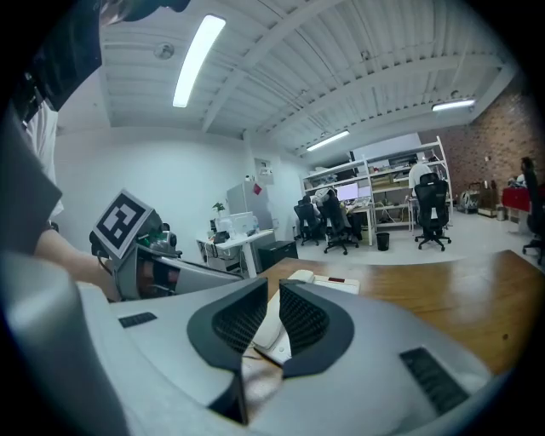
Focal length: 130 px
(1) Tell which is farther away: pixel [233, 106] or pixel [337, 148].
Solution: pixel [337, 148]
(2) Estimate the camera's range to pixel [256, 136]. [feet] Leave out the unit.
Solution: 8.7
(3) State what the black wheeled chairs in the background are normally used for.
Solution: They are normally used for sitting on while working at a desk.
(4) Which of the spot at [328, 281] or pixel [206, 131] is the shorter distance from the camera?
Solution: spot at [328, 281]
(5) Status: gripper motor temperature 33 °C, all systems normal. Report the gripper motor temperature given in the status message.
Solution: The gripper motor temperature is 33 °C.
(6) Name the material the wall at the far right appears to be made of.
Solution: Brick
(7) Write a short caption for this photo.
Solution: Gripper's view of a busy office workshop
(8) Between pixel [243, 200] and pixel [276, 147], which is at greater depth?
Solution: pixel [276, 147]
